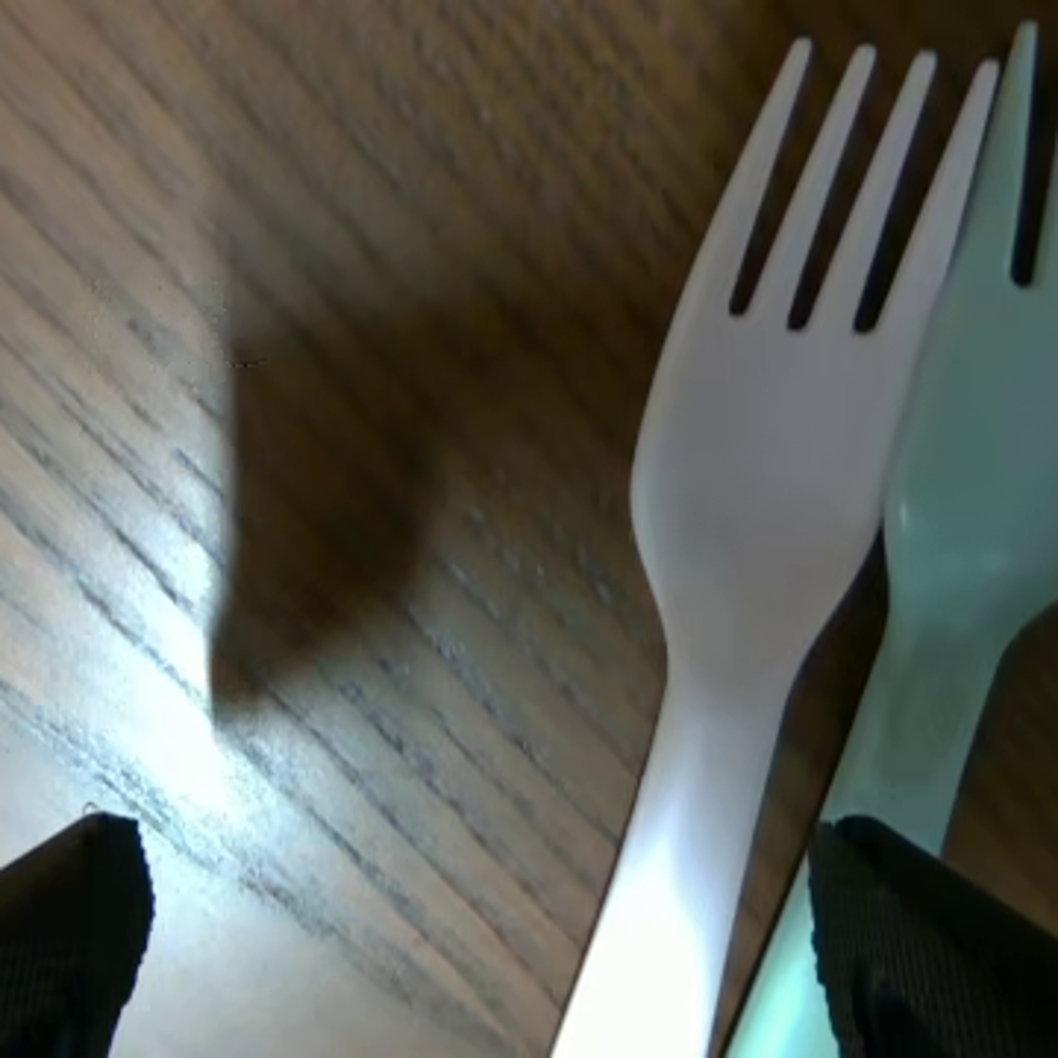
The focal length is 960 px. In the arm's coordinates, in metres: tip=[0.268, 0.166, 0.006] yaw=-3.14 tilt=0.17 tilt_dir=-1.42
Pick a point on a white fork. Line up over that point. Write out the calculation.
White fork: at (780, 401)
Spot straight below the gripper: (459, 771)
Gap right in the picture ≈ 0.031 m
Gap up in the picture ≈ 0.045 m
Picture right, in the arm's axes = (cos(yaw), sin(yaw)) = (cos(-3.14), sin(-3.14)) = (-1.000, -0.002)
Picture up, in the arm's axes = (-sin(yaw), cos(yaw)) = (0.002, -1.000)
Move = gap right * picture right + gap up * picture up = 0.031 * (-1.000, -0.002) + 0.045 * (0.002, -1.000) = (-0.031, -0.045) m
Goal = tip + move = (0.268, 0.166) + (-0.031, -0.045) = (0.237, 0.121) m
Length of the move = sqrt((-0.031)^2 + (-0.045)^2) = 0.055 m
Lined up to begin with (within 0.02 m)? 0.055 >= 0.02, so no
